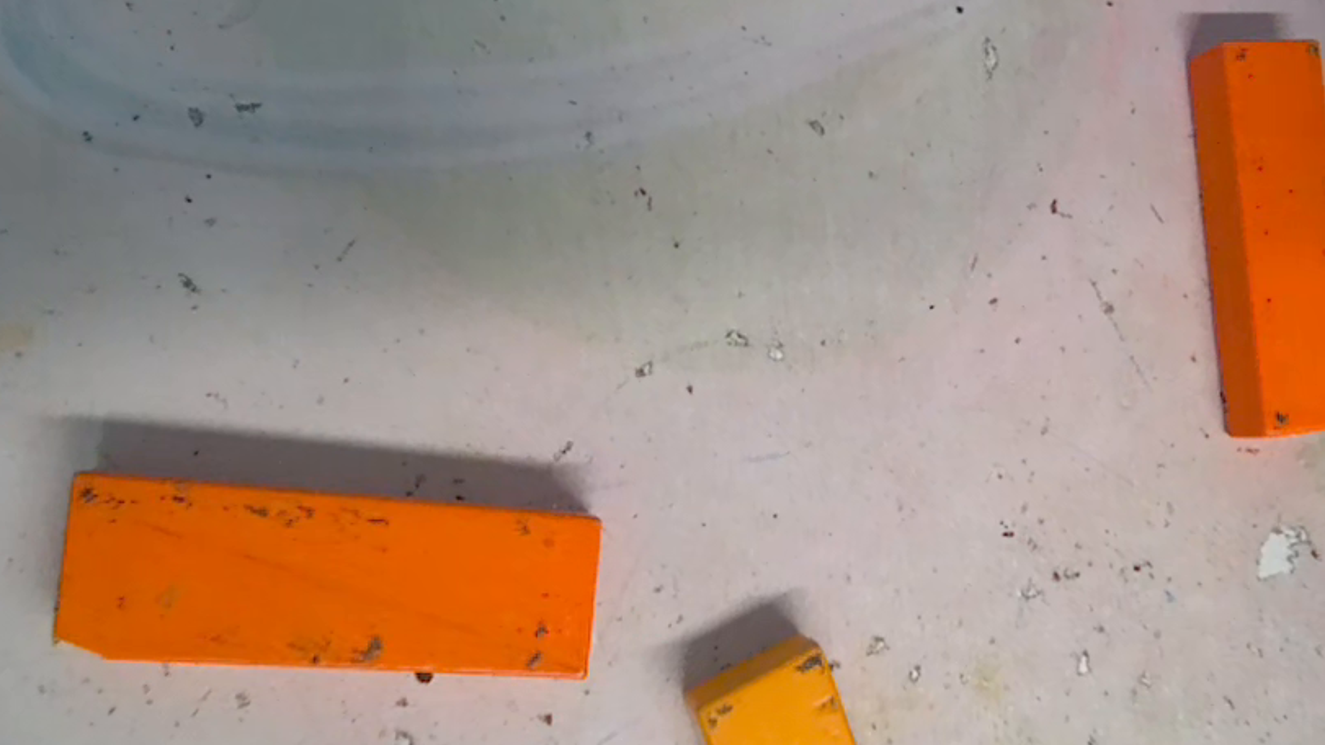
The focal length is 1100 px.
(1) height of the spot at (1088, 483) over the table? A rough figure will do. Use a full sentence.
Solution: Relative to the table, the height of the spot at (1088, 483) is 0.00 m.
